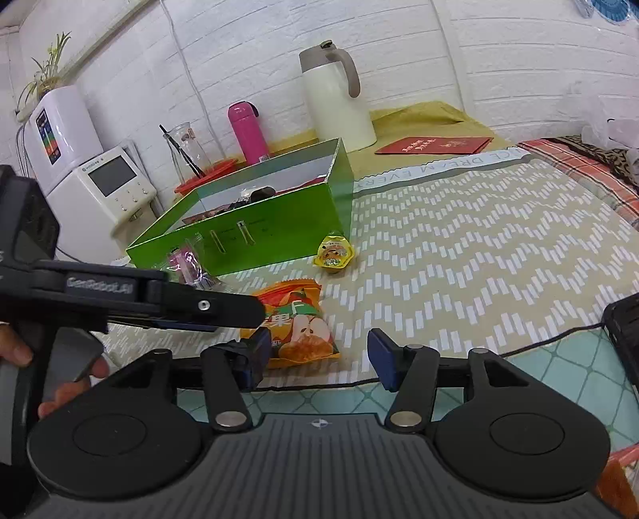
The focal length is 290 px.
Q1. Going by depth from the camera, is pixel (534, 351) the nearer one relative to pixel (502, 204)?
A1. yes

Q2. Report the depth value at pixel (466, 204). I need it in centimetres. Round it.
A2. 28 centimetres

Q3. Find the cream jug and give the pixel. It may not be in the frame, in which case answer 'none'.
A3. (339, 100)

